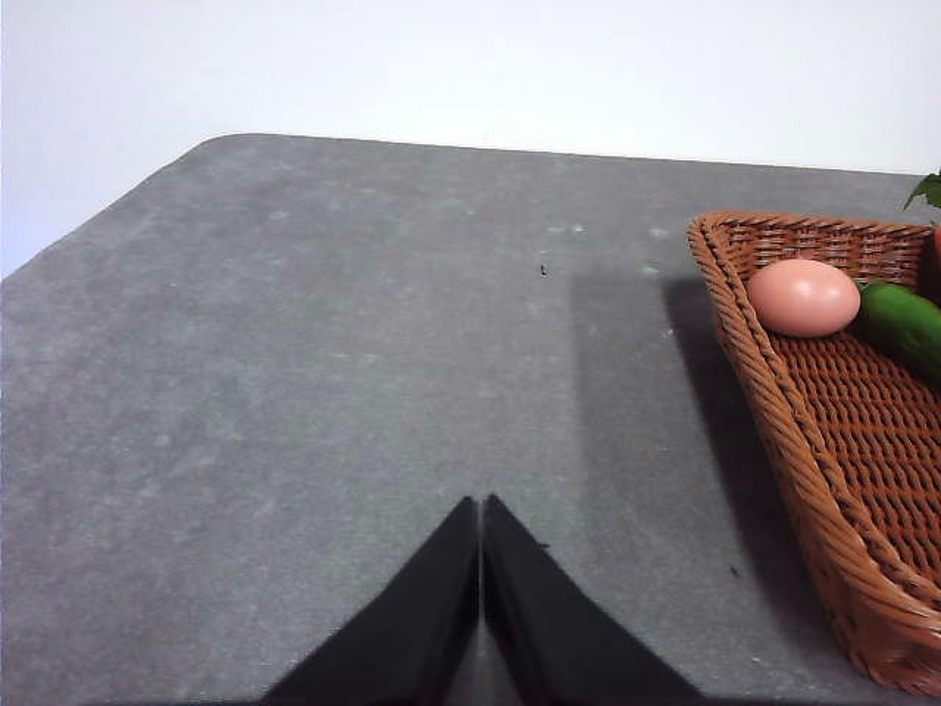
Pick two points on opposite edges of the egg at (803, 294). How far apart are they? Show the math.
True size: about 4.4 cm
Opposite edges: (803, 259), (803, 336)
Size in the image = 336 - 259 = 77 px
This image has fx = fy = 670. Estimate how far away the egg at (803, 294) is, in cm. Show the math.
Depth = focal length * true size / size in the image = 670 * 4.4 / 77 = 38.3 cm
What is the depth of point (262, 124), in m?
0.71
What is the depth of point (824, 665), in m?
0.23
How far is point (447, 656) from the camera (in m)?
0.09
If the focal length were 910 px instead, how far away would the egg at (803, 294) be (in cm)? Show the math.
Depth = focal length * true size / size in the image = 910 * 4.4 / 77 = 52.0 cm
